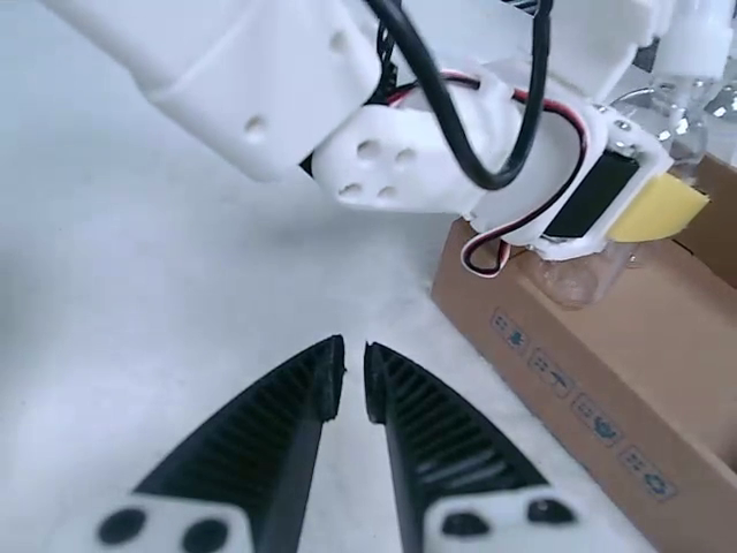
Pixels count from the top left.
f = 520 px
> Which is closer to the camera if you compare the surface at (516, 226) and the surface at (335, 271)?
the surface at (516, 226)
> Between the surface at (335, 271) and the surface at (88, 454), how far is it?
5.1 in
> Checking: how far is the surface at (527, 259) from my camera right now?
8.0 in
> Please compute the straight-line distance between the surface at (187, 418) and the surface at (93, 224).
4.7 in
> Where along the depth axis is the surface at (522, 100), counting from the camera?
5.9 in
